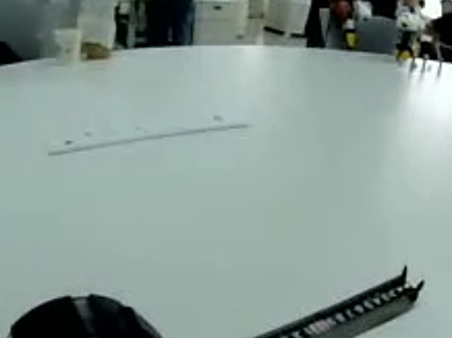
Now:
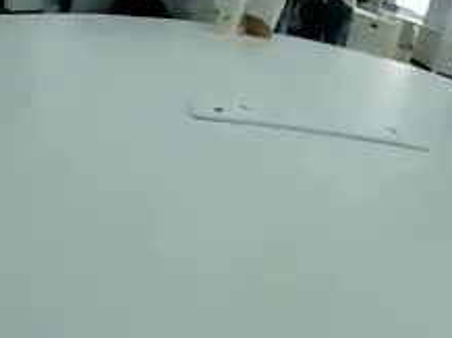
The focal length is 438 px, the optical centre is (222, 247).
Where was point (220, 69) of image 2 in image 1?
[70, 101]
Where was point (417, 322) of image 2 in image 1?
[238, 259]
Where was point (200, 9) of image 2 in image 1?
[46, 42]
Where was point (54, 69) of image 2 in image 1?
out of view
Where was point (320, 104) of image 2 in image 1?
[156, 111]
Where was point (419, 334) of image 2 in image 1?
[240, 267]
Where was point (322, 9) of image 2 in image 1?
[164, 5]
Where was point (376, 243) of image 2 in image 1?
[203, 212]
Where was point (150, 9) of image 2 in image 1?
[0, 57]
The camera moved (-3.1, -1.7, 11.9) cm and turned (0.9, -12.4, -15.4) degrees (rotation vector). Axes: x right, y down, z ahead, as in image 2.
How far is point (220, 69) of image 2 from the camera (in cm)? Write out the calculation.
Same point in image 1: (70, 101)
Lens distortion: too large to triangulate
Depth: about 60.7 cm
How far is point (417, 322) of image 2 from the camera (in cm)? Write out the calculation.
Same point in image 1: (238, 259)
Lens distortion: too large to triangulate
Depth: about 25.5 cm
